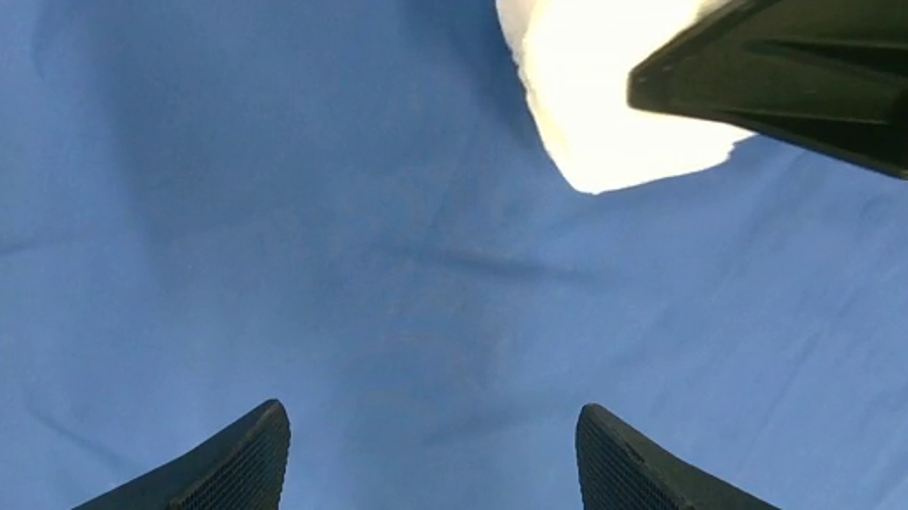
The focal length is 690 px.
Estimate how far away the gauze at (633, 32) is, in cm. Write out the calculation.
Real size ≈ 5.1 cm
Edges: (515, 59), (701, 17)
Size in the image = √((701 − 515)² + (59 − 17)²) = 191 px
Depth = focal length × real size / size in the image = 690 × 5.1 / 191 = 18.4 cm
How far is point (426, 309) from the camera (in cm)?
24.7
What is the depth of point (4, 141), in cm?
19.6
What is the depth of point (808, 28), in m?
0.166
